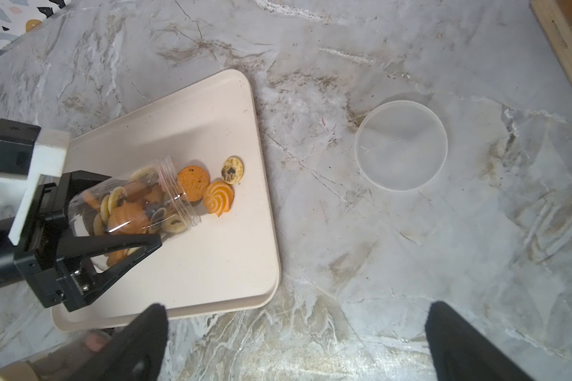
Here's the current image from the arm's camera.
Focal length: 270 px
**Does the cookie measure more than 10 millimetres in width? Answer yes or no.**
yes

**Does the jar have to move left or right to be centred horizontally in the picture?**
right

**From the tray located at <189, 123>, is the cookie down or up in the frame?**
down

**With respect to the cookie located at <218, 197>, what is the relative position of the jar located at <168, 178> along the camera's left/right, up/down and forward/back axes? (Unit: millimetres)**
left 41 millimetres; up 23 millimetres; back 39 millimetres

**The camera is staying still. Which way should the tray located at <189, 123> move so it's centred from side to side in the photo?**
right

